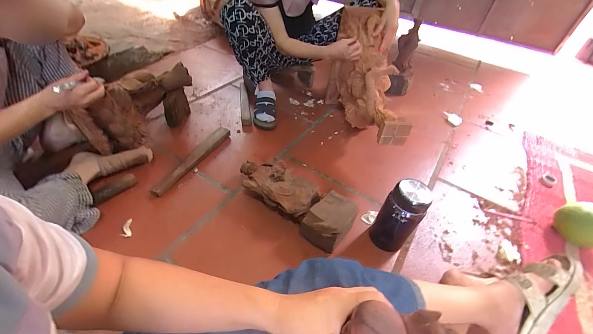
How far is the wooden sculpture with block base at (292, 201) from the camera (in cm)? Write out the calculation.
Endpoints: (240, 167), (348, 232)
True span ≈ 38.0 cm
Span in the image = √((348 − 240)² + (232 − 167)²) = 126 px
Focal length ≈ 260 px
Depth = focal length × true span ÷ span in the image = 260 × 38.0 ÷ 126 = 78.4 cm
